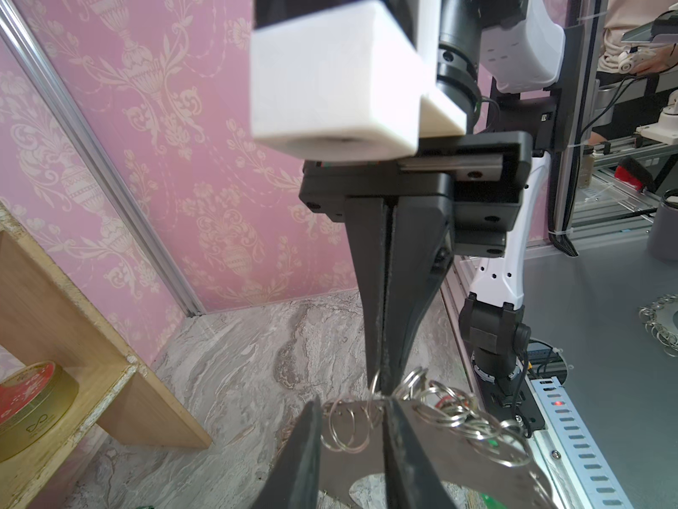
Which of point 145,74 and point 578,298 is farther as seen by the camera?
point 145,74

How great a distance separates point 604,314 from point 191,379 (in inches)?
32.87

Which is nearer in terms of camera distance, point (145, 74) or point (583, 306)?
point (583, 306)

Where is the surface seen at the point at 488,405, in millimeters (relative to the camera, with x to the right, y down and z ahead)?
(228, 214, 426)

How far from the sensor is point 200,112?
2.032 feet

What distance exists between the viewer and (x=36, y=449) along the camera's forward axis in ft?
1.087

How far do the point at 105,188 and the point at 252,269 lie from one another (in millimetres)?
378

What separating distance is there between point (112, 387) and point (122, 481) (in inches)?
10.14

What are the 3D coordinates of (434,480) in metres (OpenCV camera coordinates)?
(0.021, 0.046, 0.062)

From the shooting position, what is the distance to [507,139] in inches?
4.27

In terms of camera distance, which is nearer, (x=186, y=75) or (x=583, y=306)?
(x=583, y=306)

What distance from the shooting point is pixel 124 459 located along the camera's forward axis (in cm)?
54.3

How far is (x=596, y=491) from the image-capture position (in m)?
0.327

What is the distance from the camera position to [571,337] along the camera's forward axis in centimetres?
47.8

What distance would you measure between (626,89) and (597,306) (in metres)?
0.373

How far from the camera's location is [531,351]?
1.554 feet

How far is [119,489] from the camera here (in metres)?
0.501
